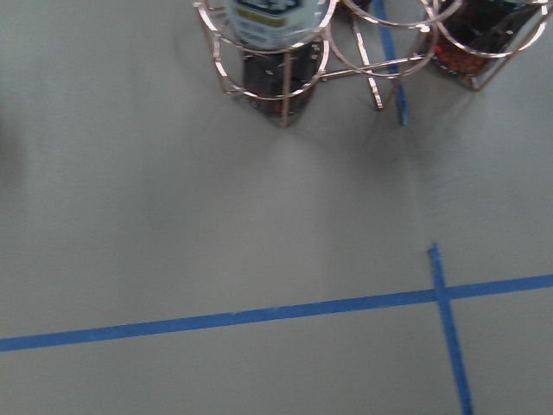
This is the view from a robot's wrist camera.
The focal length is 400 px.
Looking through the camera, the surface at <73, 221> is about 34.4 cm away.
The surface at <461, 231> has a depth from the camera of 33.5 cm.
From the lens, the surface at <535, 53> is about 37.0 cm away.
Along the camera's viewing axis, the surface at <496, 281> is 32.5 cm out.
